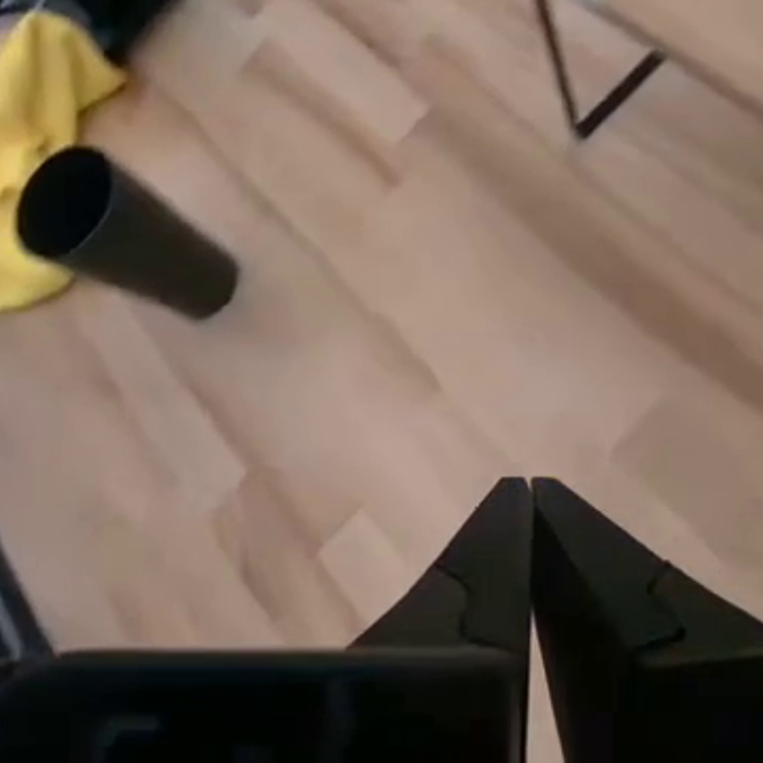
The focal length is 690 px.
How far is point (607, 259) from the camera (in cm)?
43.6
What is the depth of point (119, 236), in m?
0.405
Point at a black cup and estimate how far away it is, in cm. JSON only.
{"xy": [107, 251], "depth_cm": 40.3}
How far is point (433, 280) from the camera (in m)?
0.469
